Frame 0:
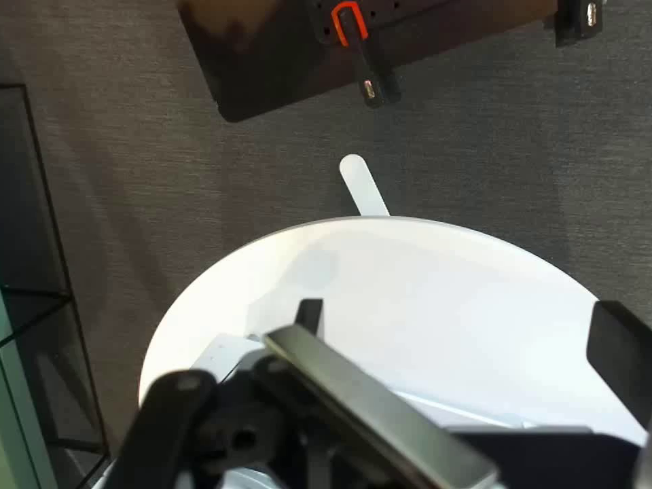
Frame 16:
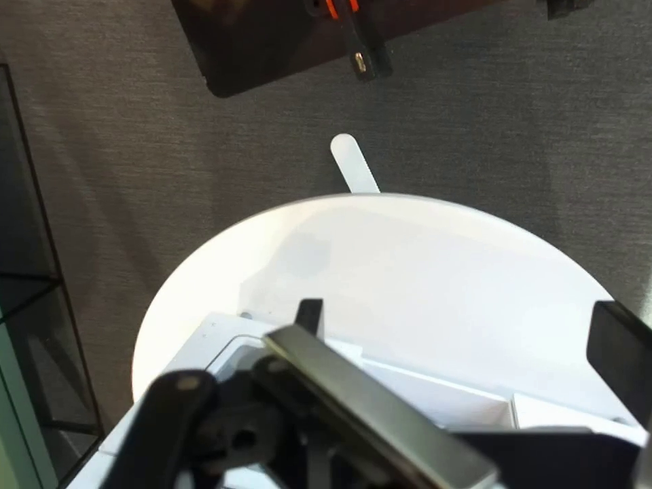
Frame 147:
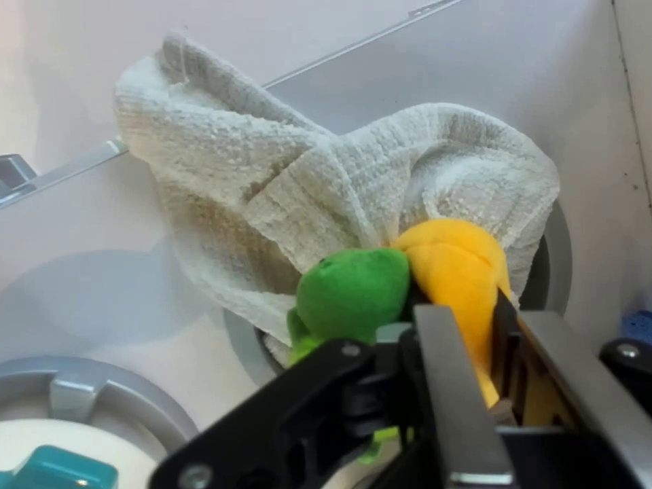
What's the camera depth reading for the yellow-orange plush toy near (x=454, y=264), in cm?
Approx. 15 cm
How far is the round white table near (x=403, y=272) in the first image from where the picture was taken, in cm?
Approx. 75 cm
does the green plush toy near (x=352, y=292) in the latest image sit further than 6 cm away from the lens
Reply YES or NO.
YES
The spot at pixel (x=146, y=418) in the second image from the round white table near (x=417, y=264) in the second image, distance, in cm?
Approx. 68 cm
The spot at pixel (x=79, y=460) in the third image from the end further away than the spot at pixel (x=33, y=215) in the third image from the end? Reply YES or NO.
YES
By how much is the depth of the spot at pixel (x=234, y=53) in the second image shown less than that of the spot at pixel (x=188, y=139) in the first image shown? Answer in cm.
93 cm
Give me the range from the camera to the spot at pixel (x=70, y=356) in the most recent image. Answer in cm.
Approx. 23 cm
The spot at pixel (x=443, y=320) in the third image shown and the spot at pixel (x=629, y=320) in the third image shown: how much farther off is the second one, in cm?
Approx. 11 cm
